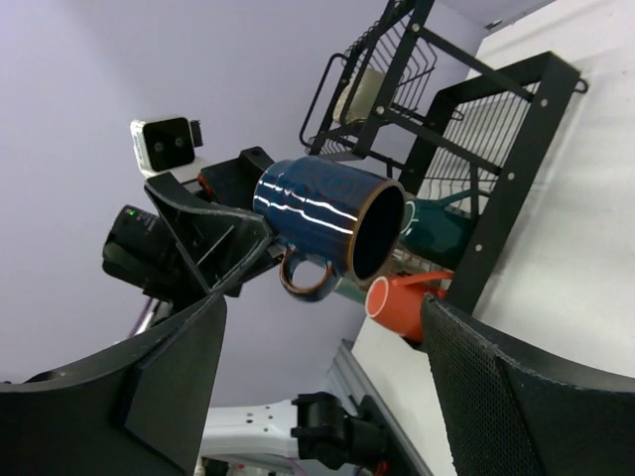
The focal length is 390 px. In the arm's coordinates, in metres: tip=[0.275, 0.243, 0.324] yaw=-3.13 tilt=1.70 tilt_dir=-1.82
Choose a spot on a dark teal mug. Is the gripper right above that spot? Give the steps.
Dark teal mug: pixel (333, 213)
Going straight down, the gripper lands: right of the image
Gap right in the image: about -0.001 m
Gap up in the image: about 0.067 m
Image right, in the arm's axes = (cos(yaw), sin(yaw)) = (cos(-3.13), sin(-3.13)) = (-1.000, -0.012)
Image up, in the arm's axes = (-sin(yaw), cos(yaw)) = (0.012, -1.000)
Move = gap right * image right + gap up * image up = -0.001 * (-1.000, -0.012) + 0.067 * (0.012, -1.000) = (0.002, -0.067) m
Target = tip + move = (0.275, 0.243) + (0.002, -0.067) = (0.277, 0.176) m
Length of the move = sqrt(0.002^2 + (-0.067)^2) = 0.067 m
Lined up (within 0.02 m)? 0.067 >= 0.02, so no
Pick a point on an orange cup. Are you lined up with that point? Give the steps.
Orange cup: pixel (393, 297)
Going straight down, the gripper lands: right of the image
Gap right in the image: about -0.169 m
Gap up in the image: about 0.259 m
Image right, in the arm's axes = (cos(yaw), sin(yaw)) = (cos(-3.13), sin(-3.13)) = (-1.000, -0.012)
Image up, in the arm's axes = (-sin(yaw), cos(yaw)) = (0.012, -1.000)
Move = gap right * image right + gap up * image up = -0.169 * (-1.000, -0.012) + 0.259 * (0.012, -1.000) = (0.172, -0.257) m
Target = tip + move = (0.275, 0.243) + (0.172, -0.257) = (0.447, -0.014) m
Length of the move = sqrt(0.172^2 + (-0.257)^2) = 0.309 m
Lined up (within 0.02 m)? 0.309 >= 0.02, so no
